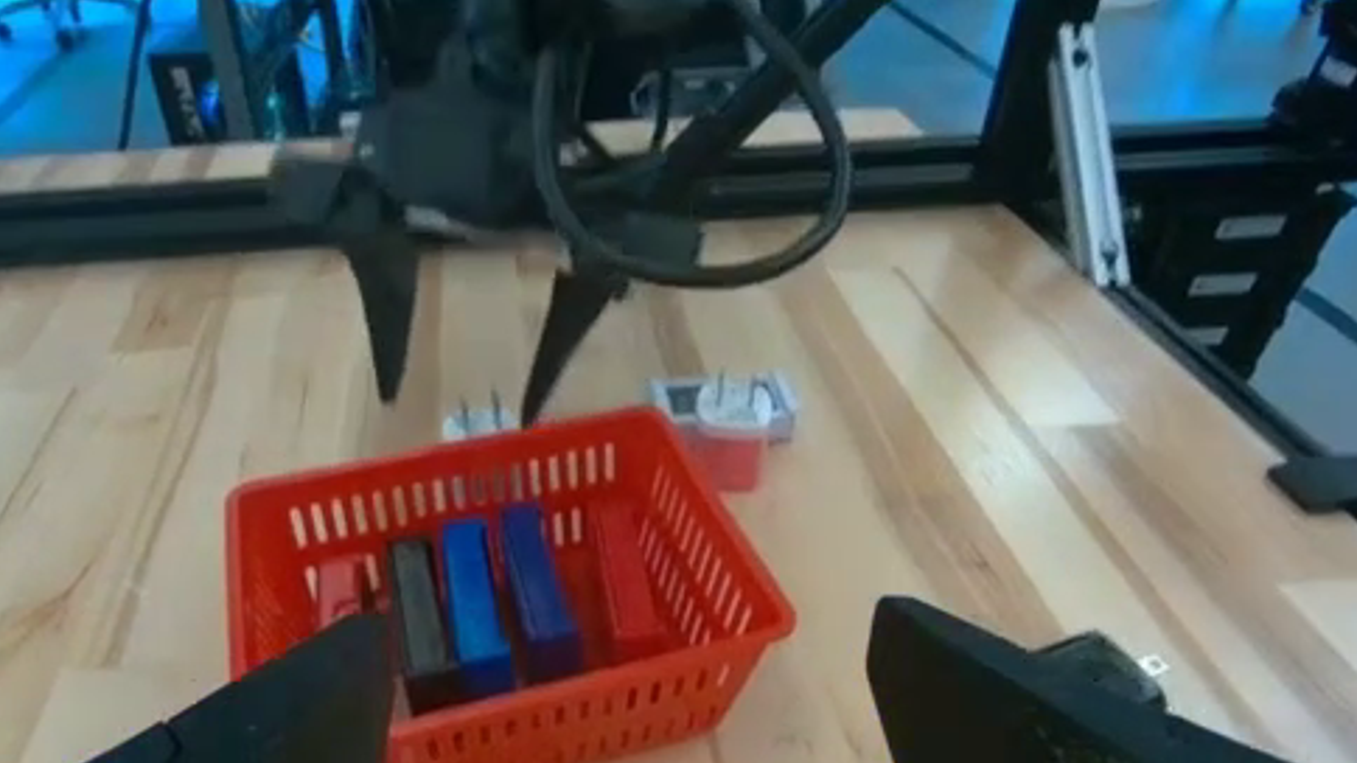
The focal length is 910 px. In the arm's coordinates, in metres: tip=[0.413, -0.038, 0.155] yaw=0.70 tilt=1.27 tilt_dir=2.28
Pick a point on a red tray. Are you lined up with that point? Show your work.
Red tray: pixel (570, 736)
Going straight down, the gripper lands: below the image
Error right in the image ≈ -0.012 m
Error up in the image ≈ 0.086 m
Image right, in the arm's axes = (cos(yaw), sin(yaw)) = (cos(0.70), sin(0.70)) = (0.765, 0.644)
Image up, in the arm's axes = (-sin(yaw), cos(yaw)) = (-0.644, 0.765)
Move = error right × image right + error up × image up = -0.012 × (0.765, 0.644) + 0.086 × (-0.644, 0.765) = (-0.065, 0.058) m
Target = tip + move = (0.413, -0.038) + (-0.065, 0.058) = (0.348, 0.020) m
Distance to move = √((-0.065)² + 0.058²) = 0.087 m
Lined up (within 0.02 m)? 0.087 ≥ 0.02, so no
